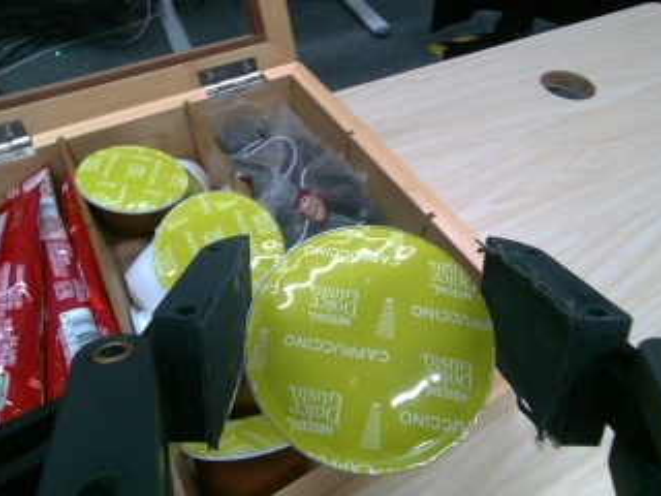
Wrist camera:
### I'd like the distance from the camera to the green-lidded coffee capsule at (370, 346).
The green-lidded coffee capsule at (370, 346) sits about 0.09 metres away.

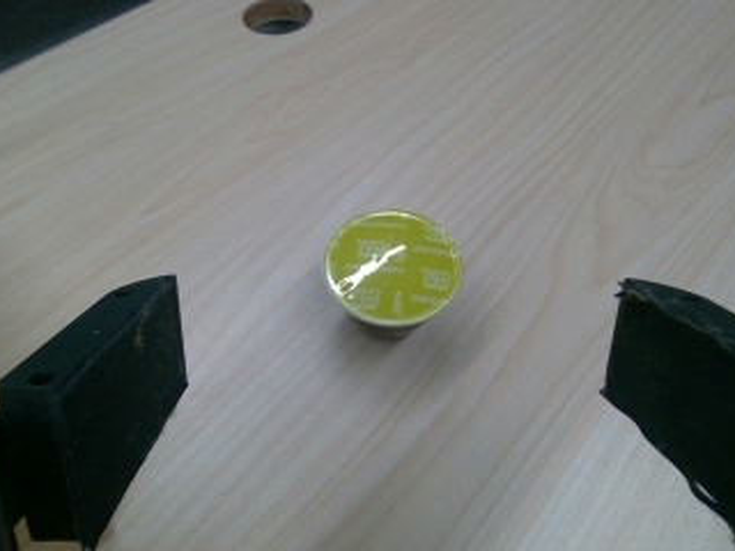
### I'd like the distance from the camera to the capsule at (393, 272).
The capsule at (393, 272) sits about 0.19 metres away.

